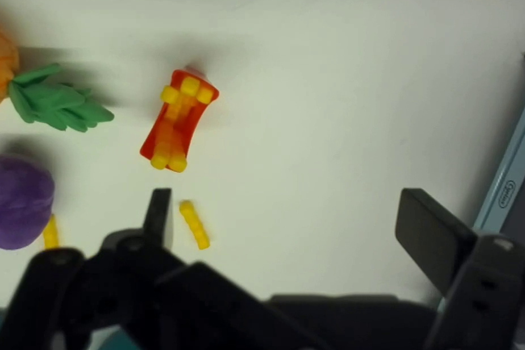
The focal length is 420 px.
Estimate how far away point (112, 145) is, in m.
0.384
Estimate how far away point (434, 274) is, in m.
0.134
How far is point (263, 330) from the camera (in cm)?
7.6
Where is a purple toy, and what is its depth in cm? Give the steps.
Position in the image: (11, 185)
Edge pixels: (3, 248), (15, 155)
Size in the image = sqrt((15 - 3)^2 + (248 - 155)^2) = 94 px
Physical size: about 8.0 cm
Depth = focal length * physical size / size in the image = 420 * 8.0 / 94 = 35.7 cm
